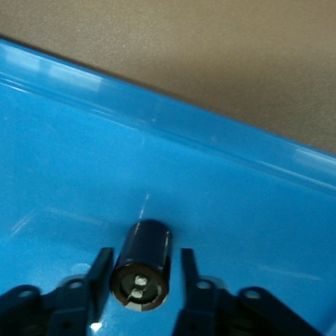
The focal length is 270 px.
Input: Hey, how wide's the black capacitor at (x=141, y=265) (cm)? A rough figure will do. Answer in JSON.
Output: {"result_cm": 3}
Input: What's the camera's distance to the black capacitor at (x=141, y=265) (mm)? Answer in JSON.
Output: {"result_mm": 129}
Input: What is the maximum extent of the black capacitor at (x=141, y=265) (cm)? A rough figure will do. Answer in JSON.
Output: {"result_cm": 5}
